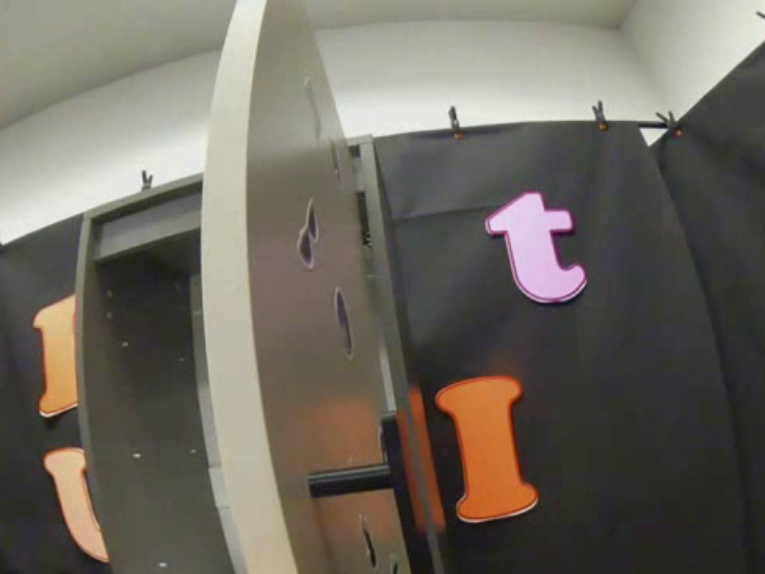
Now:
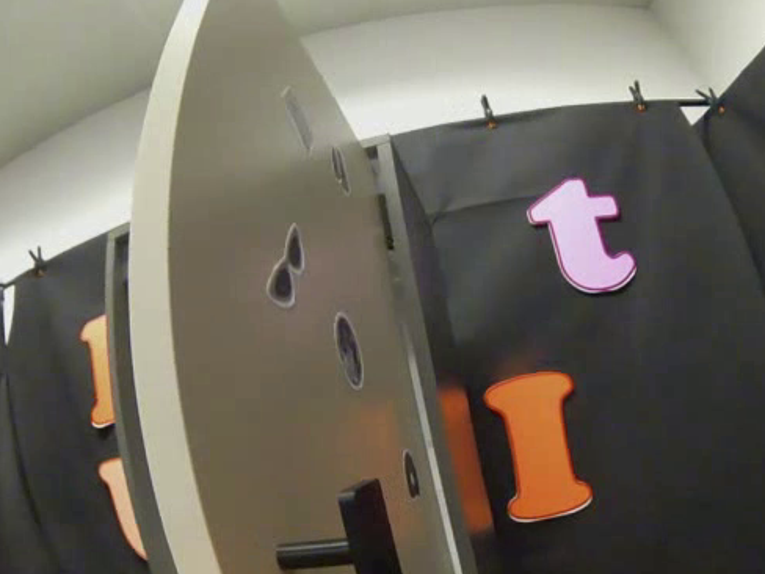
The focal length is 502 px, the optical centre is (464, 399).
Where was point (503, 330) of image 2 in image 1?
[456, 335]
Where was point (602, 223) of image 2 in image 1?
[557, 236]
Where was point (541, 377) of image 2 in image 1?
[491, 381]
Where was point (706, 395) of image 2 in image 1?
[649, 403]
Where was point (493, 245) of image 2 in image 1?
[451, 252]
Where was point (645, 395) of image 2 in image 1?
[590, 401]
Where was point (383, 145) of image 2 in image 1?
[365, 144]
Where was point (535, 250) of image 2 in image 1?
[490, 259]
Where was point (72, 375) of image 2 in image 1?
[22, 362]
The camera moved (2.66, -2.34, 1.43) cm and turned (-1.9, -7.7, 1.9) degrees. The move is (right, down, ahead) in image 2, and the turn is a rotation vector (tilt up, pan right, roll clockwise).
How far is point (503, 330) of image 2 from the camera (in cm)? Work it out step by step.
Same point in image 1: (456, 335)
Lens distortion: too large to triangulate
Depth ≈ 72.3 cm
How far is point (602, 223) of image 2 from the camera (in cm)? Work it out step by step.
Same point in image 1: (557, 236)
Lens distortion: too large to triangulate
Depth ≈ 74.1 cm
